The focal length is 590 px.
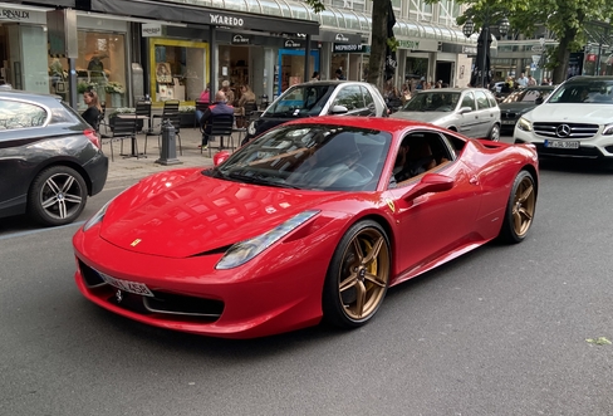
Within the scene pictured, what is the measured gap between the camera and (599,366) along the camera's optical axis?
143 inches

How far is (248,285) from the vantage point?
3.32 meters

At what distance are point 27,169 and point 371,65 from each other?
10978 mm

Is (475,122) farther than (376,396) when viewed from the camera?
Yes

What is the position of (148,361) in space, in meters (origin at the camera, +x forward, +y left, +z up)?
(3.48, 0.92, -0.89)

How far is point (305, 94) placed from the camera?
1224 centimetres

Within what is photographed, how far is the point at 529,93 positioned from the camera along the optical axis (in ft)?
65.5

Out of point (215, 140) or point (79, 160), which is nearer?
point (79, 160)

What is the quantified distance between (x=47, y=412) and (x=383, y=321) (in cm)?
223

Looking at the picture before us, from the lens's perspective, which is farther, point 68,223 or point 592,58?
point 592,58

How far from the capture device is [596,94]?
11648mm

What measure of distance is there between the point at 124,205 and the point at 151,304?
104 centimetres

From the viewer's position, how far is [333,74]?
2840 centimetres

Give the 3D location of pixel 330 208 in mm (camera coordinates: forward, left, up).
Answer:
(3836, -159, 1)

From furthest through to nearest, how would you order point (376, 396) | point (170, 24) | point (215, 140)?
1. point (170, 24)
2. point (215, 140)
3. point (376, 396)

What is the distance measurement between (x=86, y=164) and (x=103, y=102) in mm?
12385

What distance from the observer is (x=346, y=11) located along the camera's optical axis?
2684cm

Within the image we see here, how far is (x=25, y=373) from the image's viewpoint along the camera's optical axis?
131 inches

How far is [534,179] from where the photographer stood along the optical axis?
6.38 m

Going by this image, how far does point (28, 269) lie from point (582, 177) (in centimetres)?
909

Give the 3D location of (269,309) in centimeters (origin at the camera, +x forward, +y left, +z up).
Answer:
(345, 22, -59)

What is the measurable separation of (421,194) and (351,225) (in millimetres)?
867

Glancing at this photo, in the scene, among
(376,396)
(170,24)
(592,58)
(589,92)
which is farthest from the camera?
(592,58)
